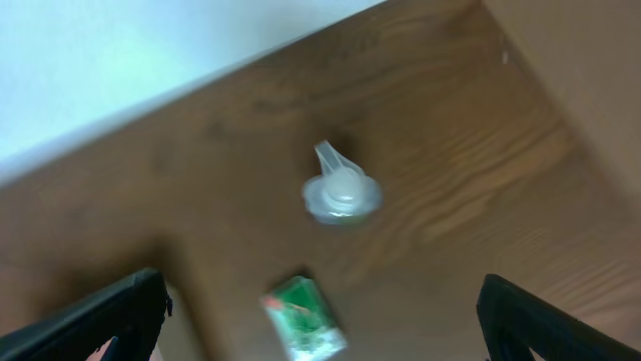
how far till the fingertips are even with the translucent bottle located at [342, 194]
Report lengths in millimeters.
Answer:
175 millimeters
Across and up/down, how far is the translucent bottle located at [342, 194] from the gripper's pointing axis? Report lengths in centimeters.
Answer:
right by 2.0 centimeters / down by 5.5 centimeters
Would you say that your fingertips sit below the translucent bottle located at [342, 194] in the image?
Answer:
yes
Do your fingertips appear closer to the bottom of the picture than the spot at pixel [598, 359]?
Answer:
no
